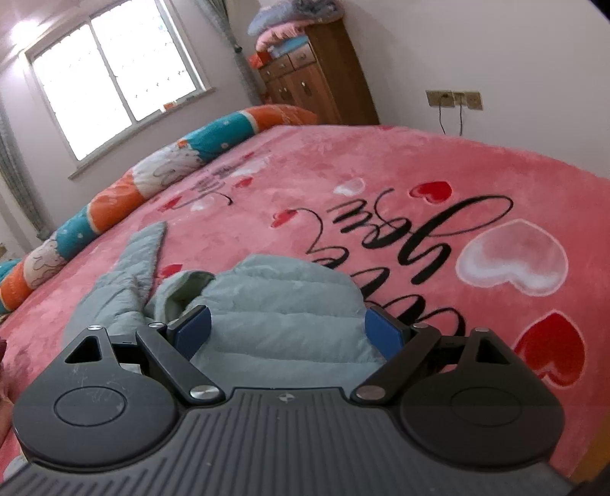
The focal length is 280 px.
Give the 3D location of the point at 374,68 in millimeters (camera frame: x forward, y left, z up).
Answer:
(1357, -435, 1099)

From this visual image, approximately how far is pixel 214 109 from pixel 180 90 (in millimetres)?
402

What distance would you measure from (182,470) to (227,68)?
255.6cm

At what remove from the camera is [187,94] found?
6.638 ft

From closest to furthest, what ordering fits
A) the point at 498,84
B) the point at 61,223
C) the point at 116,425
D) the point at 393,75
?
the point at 116,425 < the point at 498,84 < the point at 393,75 < the point at 61,223

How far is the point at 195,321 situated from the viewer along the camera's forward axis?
121mm

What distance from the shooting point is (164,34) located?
1.720 meters

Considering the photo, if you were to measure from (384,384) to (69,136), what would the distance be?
2.828 m

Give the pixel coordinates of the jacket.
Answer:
[281, 302]

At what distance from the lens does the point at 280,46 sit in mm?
1390

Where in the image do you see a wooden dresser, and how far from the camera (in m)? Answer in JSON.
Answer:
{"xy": [316, 80], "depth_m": 1.460}

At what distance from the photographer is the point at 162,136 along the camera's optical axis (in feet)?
6.700

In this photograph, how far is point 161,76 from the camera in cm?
188.7

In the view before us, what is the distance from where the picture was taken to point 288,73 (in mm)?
1597

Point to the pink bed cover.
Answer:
[381, 164]

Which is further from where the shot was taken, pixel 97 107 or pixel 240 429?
pixel 97 107

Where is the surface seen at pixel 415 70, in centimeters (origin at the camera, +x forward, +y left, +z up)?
(114.7, -59.8, 96.3)

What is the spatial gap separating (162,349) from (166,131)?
2490mm

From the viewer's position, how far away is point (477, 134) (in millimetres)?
1133

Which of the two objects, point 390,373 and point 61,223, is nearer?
point 390,373
